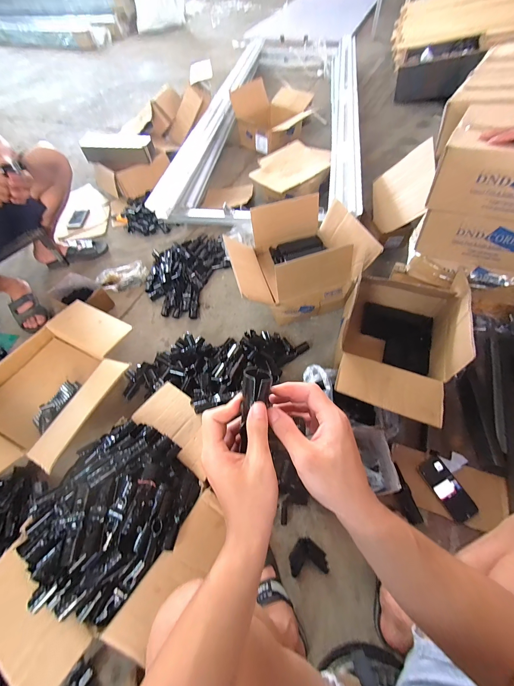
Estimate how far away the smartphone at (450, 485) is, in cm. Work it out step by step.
Edge pixels: (424, 459), (470, 519)
Actual span across the line of sight: about 19.2 cm
Span in pixels = sqrt((470 - 424)^2 + (519 - 459)^2) = 76 px
Focal length: about 270 px
Depth = focal length * actual span / span in pixels = 270 * 19.2 / 76 = 68.2 cm
